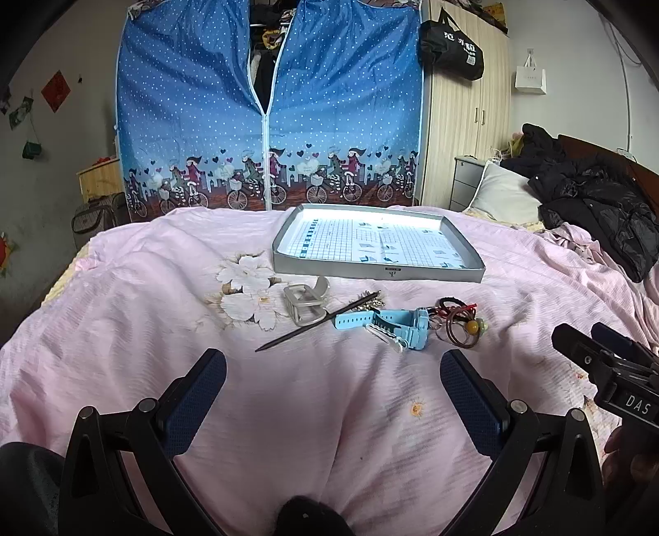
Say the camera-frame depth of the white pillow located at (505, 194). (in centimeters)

about 79.9cm

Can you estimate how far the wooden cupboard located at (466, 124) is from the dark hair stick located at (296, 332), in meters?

about 1.502m

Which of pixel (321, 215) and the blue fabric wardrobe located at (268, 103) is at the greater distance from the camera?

the blue fabric wardrobe located at (268, 103)

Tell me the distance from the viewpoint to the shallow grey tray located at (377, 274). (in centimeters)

about 37.3cm

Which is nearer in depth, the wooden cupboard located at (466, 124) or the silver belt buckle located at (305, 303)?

the silver belt buckle

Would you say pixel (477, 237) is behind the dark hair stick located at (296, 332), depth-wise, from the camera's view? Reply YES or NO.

YES

